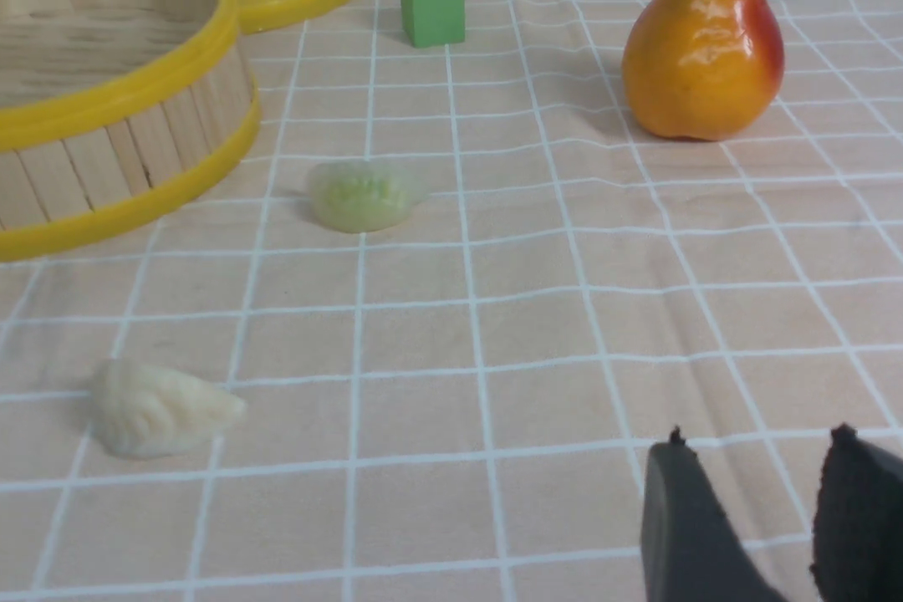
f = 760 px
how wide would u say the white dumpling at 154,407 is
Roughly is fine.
33 millimeters
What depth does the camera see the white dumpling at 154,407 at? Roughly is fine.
265 millimeters
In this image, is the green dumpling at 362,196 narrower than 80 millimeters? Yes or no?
yes
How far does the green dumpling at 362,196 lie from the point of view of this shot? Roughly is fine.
354 millimeters
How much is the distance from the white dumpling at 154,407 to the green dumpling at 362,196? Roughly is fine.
140 millimeters
